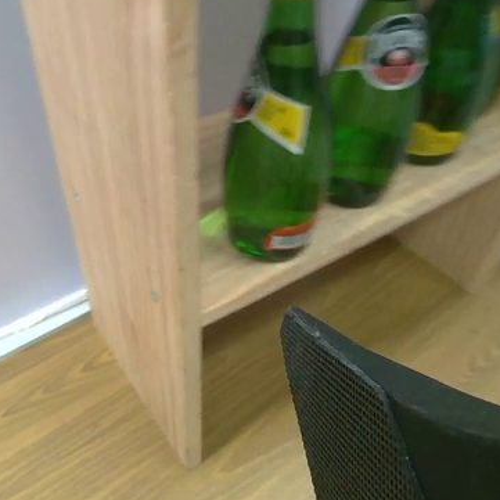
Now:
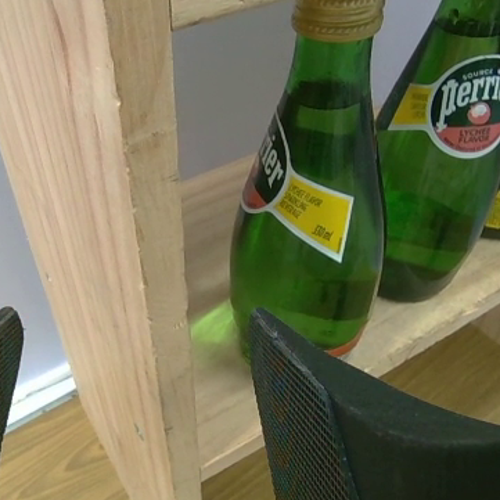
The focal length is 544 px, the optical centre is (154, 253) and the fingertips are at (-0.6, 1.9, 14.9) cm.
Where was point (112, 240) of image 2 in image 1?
[150, 125]
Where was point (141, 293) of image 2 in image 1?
[170, 157]
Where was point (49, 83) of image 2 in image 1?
[109, 22]
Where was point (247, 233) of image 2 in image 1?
[235, 140]
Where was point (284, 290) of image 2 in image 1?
[261, 194]
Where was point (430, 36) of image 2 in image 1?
[364, 1]
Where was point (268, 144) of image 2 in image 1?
[248, 73]
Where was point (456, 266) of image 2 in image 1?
[390, 181]
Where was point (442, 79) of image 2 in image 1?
[372, 32]
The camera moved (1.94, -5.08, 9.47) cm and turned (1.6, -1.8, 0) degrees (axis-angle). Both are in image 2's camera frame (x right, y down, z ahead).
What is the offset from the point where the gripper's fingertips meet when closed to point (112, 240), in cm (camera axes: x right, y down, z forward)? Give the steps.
In image 1: (150, 125)
Lens distortion: small
Corrected for the turn = (150, 125) rotated by (-1.6, 1.8, 0) degrees = (167, 141)
Parallax in y = 141 - 240 = -99 px
Pixels from centre = 141 - 253 = -112 px
Depth = (focal length * move down - pixels from centre * move ahead) / parallax = (544 * (-5.08) - (-112) * 9.47) / (-99) = (-2763.52 - (-1060.64)) / (-99) = -1702.88 / (-99) = 17.2 cm
Right of the camera = (x - centre x) * depth / focal length = (112 - 154) * 17.2 / 544 = -1.3 cm
Down from the camera = (y - centre y) * depth / focal length = (240 - 253) * 17.2 / 544 = -0.4 cm
From the fingertips = (right, down, depth) - fingertips = (-1.3, -0.4, 17.2) - (-0.6, 1.9, 14.9) = (-0.7, -2.3, 2.3) cm
Would the fingertips close on that exact spot? no
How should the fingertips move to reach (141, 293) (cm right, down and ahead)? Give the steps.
In image 1: (170, 157)
Lens distortion: small
Corrected for the turn = (170, 157) rotated by (-1.6, 1.8, 0) degrees = (187, 172)
Parallax in y = 172 - 293 = -121 px
Pixels from centre = 172 - 253 = -81 px
Depth = (focal length * move down - pixels from centre * move ahead) / parallax = (544 * (-5.08) - (-81) * 9.47) / (-121) = (-2763.52 - (-767.07)) / (-121) = -1996.45 / (-121) = 16.5 cm
Right of the camera = (x - centre x) * depth / focal length = (141 - 154) * 16.5 / 544 = -0.4 cm
Down from the camera = (y - centre y) * depth / focal length = (293 - 253) * 16.5 / 544 = 1.2 cm
From the fingertips = (right, down, depth) - fingertips = (-0.4, 1.2, 16.5) - (-0.6, 1.9, 14.9) = (0.2, -0.7, 1.6) cm
Would the fingertips close on that exact spot? maybe
